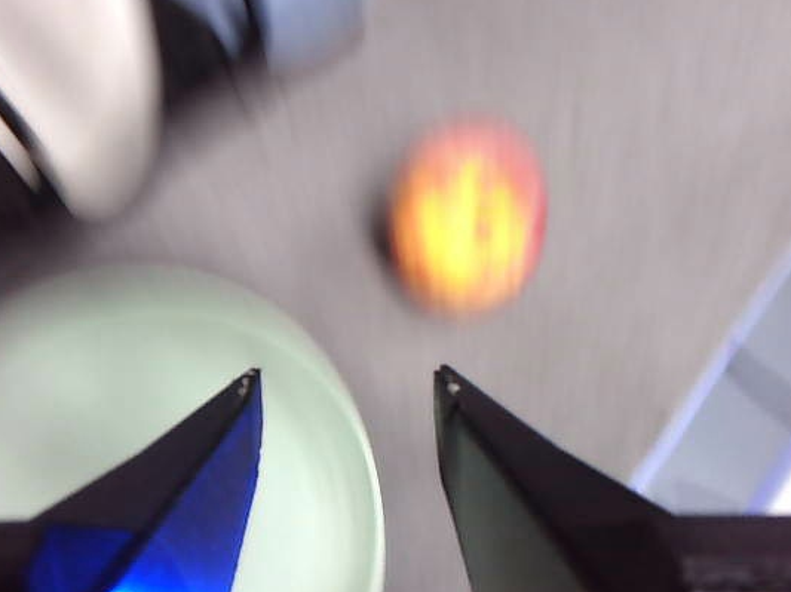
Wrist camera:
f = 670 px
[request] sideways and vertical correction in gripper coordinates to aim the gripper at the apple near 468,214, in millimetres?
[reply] Right 57 millimetres; down 22 millimetres.
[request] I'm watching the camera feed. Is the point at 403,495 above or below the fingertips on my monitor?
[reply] Below.
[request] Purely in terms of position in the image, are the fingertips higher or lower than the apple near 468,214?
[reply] Lower.
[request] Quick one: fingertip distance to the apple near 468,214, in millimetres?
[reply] About 201 millimetres.
